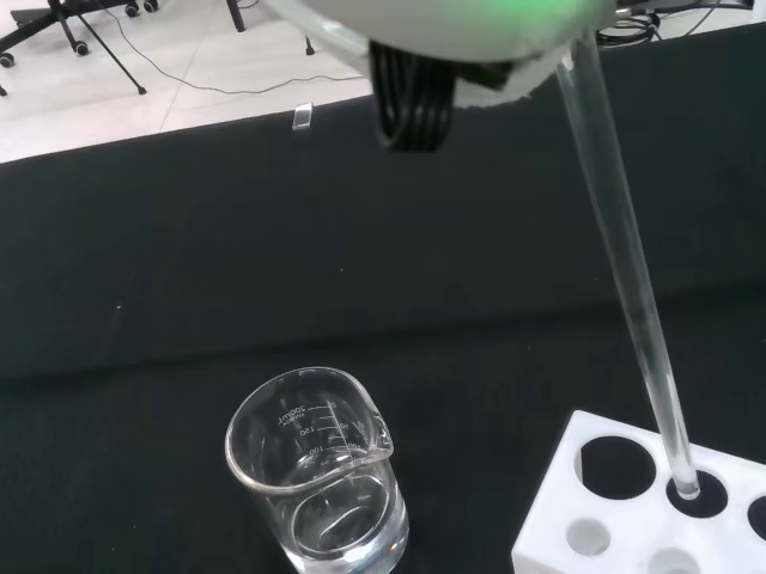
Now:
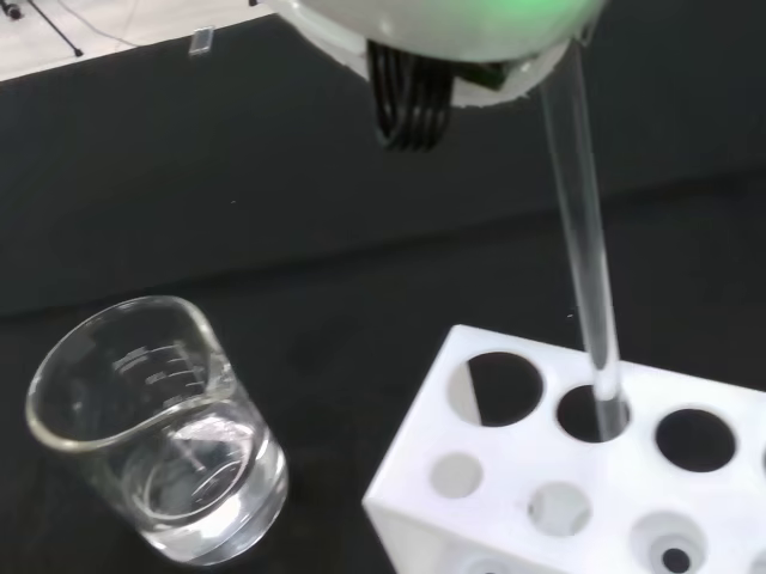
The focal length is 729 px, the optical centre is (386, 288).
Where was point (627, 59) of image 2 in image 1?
[699, 164]
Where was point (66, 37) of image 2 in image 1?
[131, 75]
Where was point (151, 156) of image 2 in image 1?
[265, 222]
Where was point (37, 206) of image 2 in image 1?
[165, 262]
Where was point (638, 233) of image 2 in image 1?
[713, 328]
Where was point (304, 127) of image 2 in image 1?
[403, 206]
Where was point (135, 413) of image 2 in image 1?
[289, 460]
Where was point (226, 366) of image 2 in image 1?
[384, 430]
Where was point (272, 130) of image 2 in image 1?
[374, 207]
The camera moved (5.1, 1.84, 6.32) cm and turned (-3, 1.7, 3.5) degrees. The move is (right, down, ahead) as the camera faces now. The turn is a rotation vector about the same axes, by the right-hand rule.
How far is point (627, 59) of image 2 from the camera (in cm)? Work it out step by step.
In image 1: (699, 164)
Lens distortion: small
Corrected for the turn = (699, 164) rotated by (3, -1.7, -3.5) degrees = (668, 108)
Parallax in y = 108 - 59 = 49 px
Pixels from centre = 108 - 288 = -180 px
Depth = (focal length * move down - pixels from centre * move ahead) / parallax = (729 * 1.84 - (-180) * 6.32) / 49 = (1341.36 - (-1137.6)) / 49 = 2478.96 / 49 = 50.6 cm
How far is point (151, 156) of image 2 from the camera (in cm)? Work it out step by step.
In image 1: (265, 222)
Lens distortion: small
Corrected for the turn = (265, 222) rotated by (3, -1.7, -3.5) degrees = (237, 191)
Parallax in x = 237 - 151 = 86 px
Pixels from centre = 237 - 386 = -149 px
Depth = (focal length * move right - pixels from centre * move ahead) / parallax = (729 * 5.1 - (-149) * 6.32) / 86 = (3717.9 - (-941.68)) / 86 = 4659.58 / 86 = 54.2 cm
